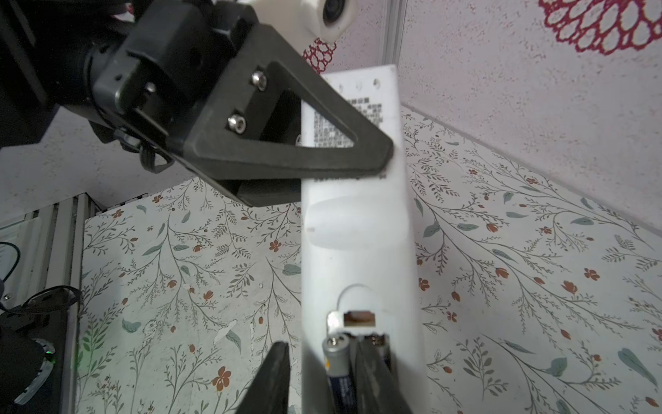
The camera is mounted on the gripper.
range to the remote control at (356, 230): 10.7 cm.
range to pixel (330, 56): 61.5 cm.
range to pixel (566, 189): 44.6 cm.
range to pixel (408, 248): 10.5 cm.
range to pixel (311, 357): 9.8 cm.
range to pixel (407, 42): 65.1 cm.
